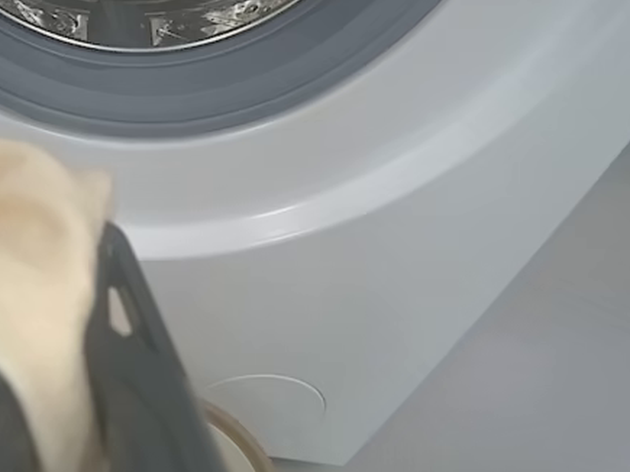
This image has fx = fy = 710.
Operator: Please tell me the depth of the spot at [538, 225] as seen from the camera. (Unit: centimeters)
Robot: 48.3 centimeters, roughly.
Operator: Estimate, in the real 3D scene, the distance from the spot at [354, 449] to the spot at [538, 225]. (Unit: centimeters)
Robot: About 26.2 centimeters apart.
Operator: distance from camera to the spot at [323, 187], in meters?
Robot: Estimated at 0.438 meters.
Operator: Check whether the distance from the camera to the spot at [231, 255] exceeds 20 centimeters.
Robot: yes
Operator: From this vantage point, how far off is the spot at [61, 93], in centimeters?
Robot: 35.9 centimeters.
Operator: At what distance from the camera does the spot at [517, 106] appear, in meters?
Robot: I'd estimate 0.415 meters.
